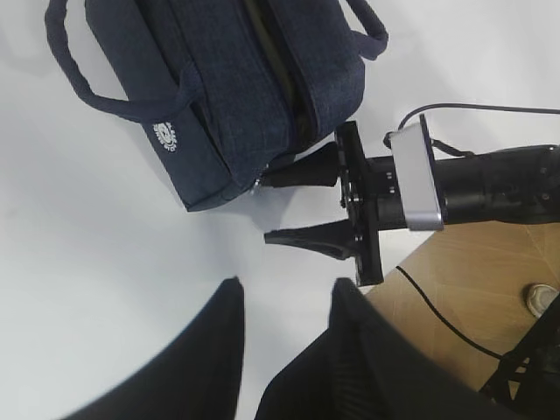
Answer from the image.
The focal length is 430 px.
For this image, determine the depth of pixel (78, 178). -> 399 mm
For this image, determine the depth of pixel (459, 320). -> 1233 mm
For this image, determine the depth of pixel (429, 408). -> 63 mm
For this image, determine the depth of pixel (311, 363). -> 443 mm
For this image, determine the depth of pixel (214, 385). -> 73 mm
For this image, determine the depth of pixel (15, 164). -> 385 mm
